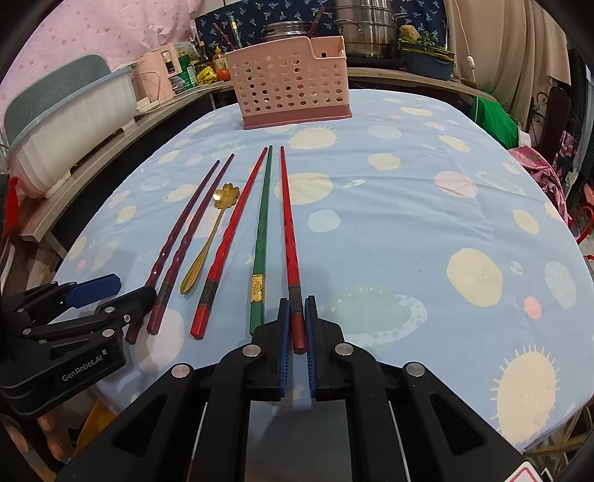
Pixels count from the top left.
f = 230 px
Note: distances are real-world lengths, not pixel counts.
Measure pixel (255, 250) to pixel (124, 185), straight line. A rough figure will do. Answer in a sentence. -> From pixel (255, 250) to pixel (124, 185) it is 13 inches.
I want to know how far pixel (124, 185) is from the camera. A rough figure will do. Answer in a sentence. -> The z-distance from the camera to pixel (124, 185) is 12 inches.
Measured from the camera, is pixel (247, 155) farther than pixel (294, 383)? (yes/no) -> yes
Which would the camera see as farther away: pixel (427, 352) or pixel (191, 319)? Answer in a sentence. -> From the camera's viewpoint, the farther of pixel (427, 352) and pixel (191, 319) is pixel (191, 319).
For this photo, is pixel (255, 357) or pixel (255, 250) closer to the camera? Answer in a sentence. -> Measured from the camera, the closer of pixel (255, 357) and pixel (255, 250) is pixel (255, 357).
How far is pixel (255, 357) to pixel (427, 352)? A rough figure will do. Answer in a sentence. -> The distance separating pixel (255, 357) and pixel (427, 352) is roughly 4 inches.
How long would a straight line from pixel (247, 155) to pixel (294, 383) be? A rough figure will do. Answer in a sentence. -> Between pixel (247, 155) and pixel (294, 383), the distance is 10 inches.
